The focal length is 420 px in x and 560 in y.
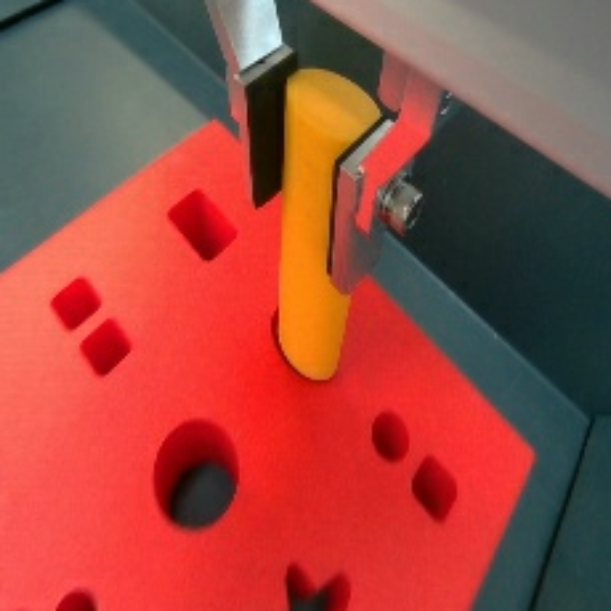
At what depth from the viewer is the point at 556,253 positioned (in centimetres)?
24.7

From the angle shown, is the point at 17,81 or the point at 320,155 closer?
the point at 320,155

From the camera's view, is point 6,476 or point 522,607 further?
point 522,607

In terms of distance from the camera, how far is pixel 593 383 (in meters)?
0.263

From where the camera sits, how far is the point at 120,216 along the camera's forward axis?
0.722ft

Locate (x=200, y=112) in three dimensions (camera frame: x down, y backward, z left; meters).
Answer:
(-0.117, -0.332, 0.085)

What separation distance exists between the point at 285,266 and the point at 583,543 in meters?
0.196

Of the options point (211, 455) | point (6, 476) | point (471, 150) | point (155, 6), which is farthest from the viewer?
point (155, 6)

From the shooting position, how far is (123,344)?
20.0 cm

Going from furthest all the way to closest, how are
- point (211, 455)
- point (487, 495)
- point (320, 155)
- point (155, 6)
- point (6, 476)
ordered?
1. point (155, 6)
2. point (211, 455)
3. point (487, 495)
4. point (6, 476)
5. point (320, 155)

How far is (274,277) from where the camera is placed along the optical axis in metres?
0.220

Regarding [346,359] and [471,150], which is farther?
[471,150]

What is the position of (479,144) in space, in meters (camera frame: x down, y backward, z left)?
(-0.072, -0.251, -0.104)

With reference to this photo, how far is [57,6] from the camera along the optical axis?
36.0 centimetres

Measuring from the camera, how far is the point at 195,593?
0.156 m

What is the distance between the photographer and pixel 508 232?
259 mm

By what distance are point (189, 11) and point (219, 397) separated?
10.58 inches

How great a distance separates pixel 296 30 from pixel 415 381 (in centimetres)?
20.8

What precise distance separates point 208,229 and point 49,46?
221 millimetres

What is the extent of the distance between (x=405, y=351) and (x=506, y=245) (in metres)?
0.101

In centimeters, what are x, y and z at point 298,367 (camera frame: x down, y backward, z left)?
(2.2, -19.2, 0.3)

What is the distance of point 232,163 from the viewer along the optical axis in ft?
0.812

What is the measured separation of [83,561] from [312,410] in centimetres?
10.3
